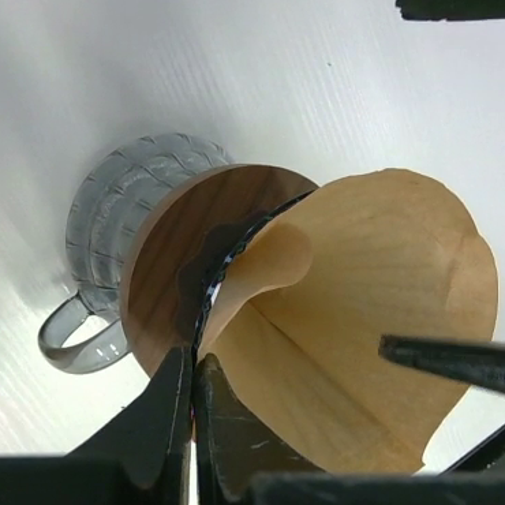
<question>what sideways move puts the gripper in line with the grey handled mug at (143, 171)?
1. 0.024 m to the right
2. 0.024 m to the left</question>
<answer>2</answer>
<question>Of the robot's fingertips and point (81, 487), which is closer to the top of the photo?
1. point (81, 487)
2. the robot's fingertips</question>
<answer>2</answer>
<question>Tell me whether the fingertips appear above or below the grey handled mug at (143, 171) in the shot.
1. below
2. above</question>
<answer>1</answer>
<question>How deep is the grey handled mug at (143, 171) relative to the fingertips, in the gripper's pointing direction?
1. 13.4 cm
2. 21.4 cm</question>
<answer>1</answer>
